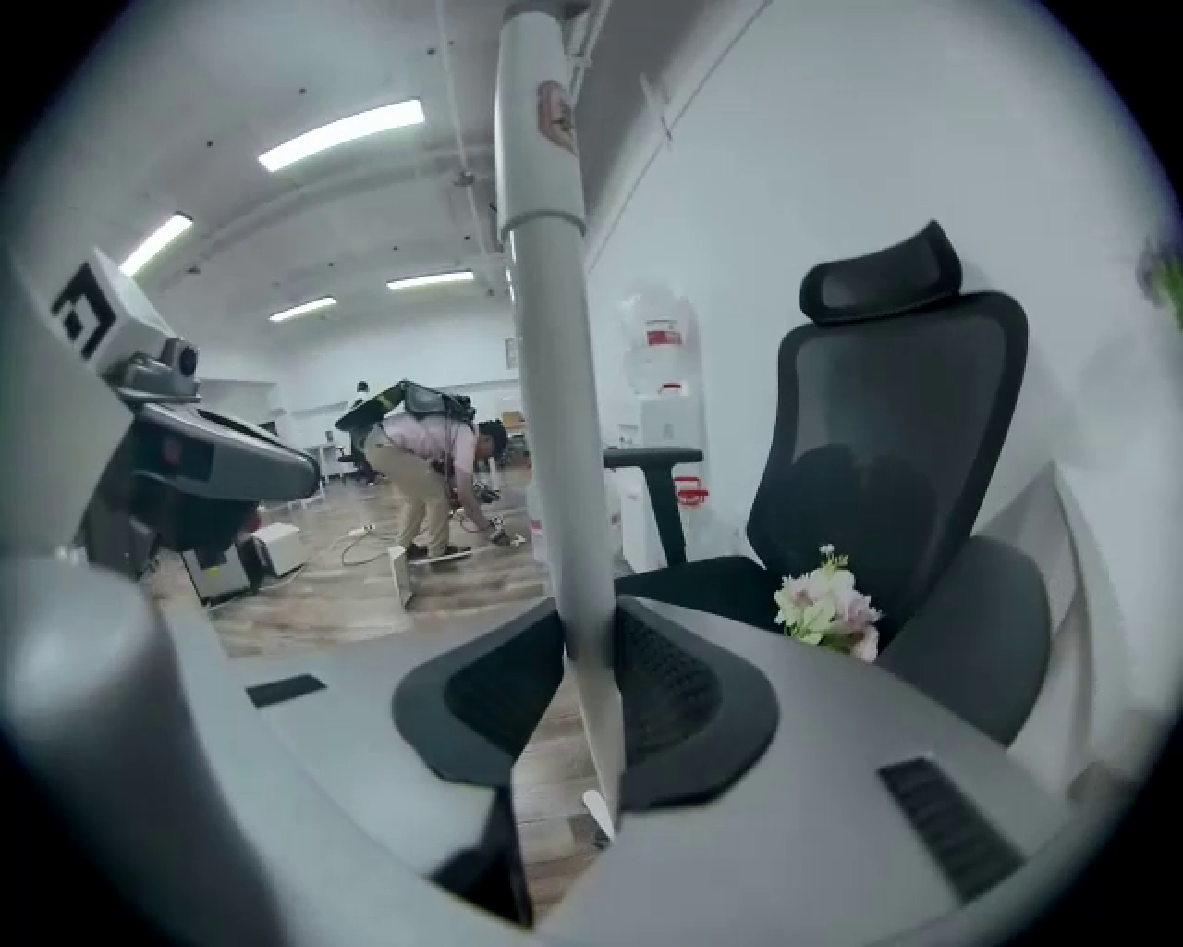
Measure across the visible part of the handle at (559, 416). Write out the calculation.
True size ≈ 2.0 cm
Edges: (527, 419), (597, 413)
Apparent size = √((597 − 527)² + (419 − 413)²) = 70 px
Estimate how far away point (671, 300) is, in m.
1.076
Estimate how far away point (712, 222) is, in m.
0.811
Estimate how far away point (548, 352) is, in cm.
6.9
